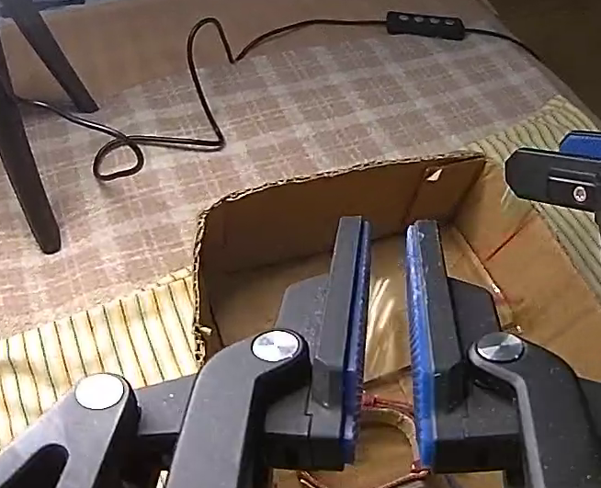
depth at point (574, 1):
119 cm
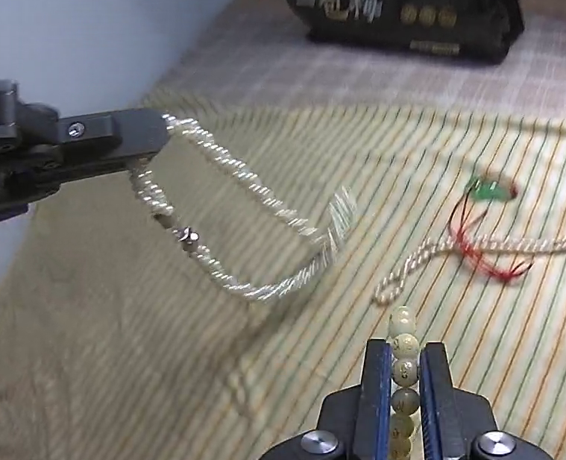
depth at point (26, 275):
42 cm
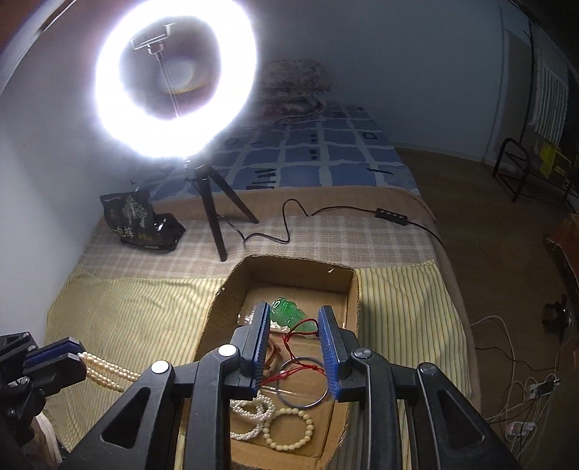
depth at point (189, 155):
31 cm
